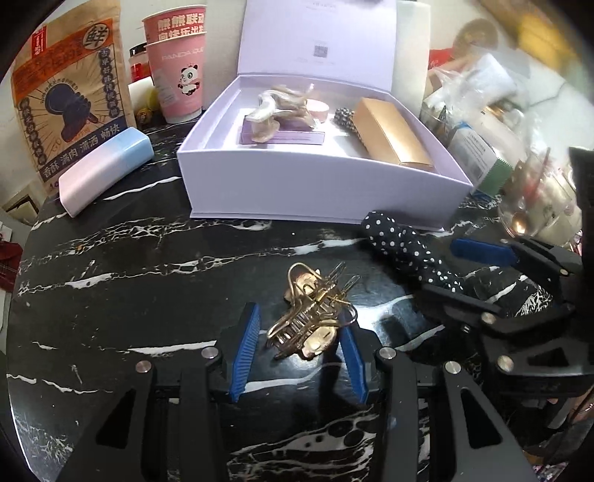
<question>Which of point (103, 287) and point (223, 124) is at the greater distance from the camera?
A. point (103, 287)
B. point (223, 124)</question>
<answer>B</answer>
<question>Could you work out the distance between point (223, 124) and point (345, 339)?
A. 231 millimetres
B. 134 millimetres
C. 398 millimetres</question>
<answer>A</answer>
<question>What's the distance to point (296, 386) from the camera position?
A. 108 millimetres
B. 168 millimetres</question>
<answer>A</answer>
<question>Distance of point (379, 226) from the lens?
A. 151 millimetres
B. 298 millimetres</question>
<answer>A</answer>
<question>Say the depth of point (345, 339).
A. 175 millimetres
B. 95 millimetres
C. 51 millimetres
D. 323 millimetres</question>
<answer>B</answer>
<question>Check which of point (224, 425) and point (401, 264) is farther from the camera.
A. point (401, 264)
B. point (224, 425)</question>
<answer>A</answer>
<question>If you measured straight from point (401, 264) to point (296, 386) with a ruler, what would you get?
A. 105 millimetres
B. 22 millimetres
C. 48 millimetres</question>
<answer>A</answer>
